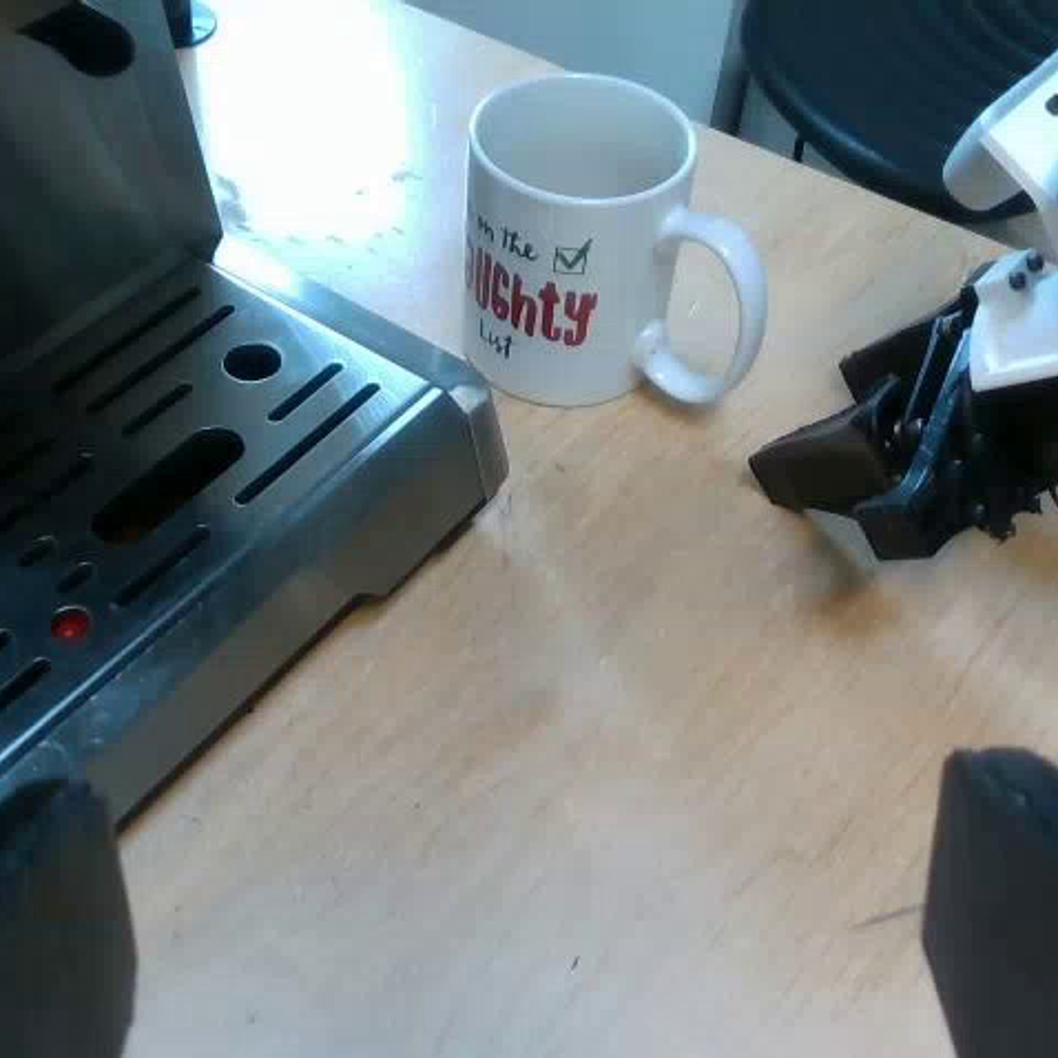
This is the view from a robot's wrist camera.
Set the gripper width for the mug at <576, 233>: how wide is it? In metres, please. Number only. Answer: 0.099
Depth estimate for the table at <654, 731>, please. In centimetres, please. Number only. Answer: 41.7
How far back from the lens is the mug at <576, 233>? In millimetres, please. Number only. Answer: 447
